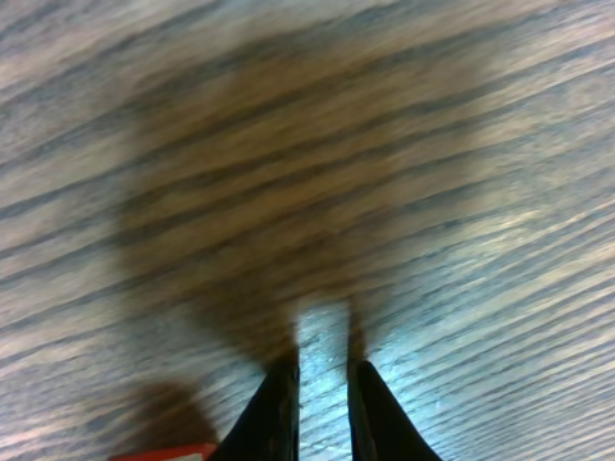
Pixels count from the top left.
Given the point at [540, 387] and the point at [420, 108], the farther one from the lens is the point at [540, 387].
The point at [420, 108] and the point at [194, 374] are 0.076 m apart.
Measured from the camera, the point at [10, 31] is 0.070 m away.
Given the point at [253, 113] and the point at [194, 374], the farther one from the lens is the point at [194, 374].
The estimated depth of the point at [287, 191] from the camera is 0.081 m.
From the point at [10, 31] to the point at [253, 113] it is 0.041 m.
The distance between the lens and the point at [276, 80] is 0.073 m.
